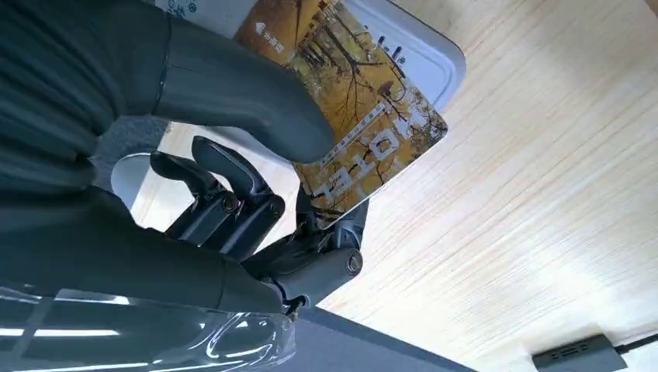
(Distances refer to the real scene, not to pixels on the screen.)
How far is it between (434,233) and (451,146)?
0.223 ft

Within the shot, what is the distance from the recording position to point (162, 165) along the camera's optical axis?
6.21 inches

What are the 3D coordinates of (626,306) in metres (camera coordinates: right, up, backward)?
(0.253, -0.101, -0.283)

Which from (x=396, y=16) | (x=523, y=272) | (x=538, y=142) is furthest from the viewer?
(x=523, y=272)

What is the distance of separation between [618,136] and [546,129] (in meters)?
0.041

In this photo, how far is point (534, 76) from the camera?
15.8 cm

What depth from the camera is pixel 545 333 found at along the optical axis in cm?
31.3

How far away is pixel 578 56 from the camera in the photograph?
153mm

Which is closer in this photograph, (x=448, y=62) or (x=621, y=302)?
(x=448, y=62)

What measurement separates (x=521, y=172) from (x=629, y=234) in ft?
0.360

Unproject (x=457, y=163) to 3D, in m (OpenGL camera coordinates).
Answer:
(0.072, 0.014, -0.188)

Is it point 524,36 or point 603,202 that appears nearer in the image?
point 524,36

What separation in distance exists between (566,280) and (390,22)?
0.822 feet

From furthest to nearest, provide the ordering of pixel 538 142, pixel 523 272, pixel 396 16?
pixel 523 272
pixel 538 142
pixel 396 16

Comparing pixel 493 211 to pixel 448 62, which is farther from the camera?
pixel 493 211

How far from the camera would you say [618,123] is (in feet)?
0.571

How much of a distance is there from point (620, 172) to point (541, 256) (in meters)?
0.077

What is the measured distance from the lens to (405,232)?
0.728 feet

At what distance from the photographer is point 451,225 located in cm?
21.9

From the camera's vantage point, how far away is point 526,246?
234 millimetres

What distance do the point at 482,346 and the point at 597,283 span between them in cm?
11.9

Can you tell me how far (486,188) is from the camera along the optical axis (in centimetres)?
20.0

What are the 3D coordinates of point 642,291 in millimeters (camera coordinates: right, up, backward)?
(254, -84, -270)
